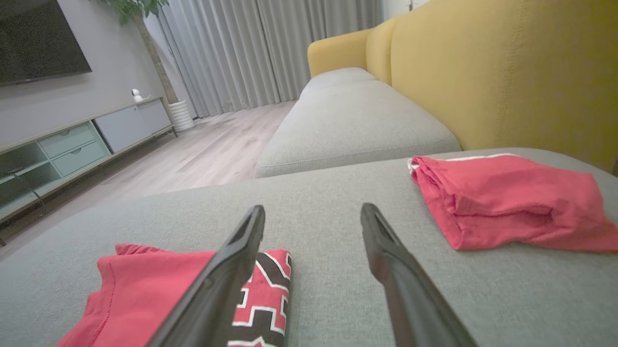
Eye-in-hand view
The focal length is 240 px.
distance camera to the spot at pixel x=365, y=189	0.35m
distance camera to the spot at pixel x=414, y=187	0.33m
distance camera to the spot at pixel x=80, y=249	0.36m
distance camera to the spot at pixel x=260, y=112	3.39m
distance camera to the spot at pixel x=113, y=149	2.12m
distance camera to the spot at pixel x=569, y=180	0.23m
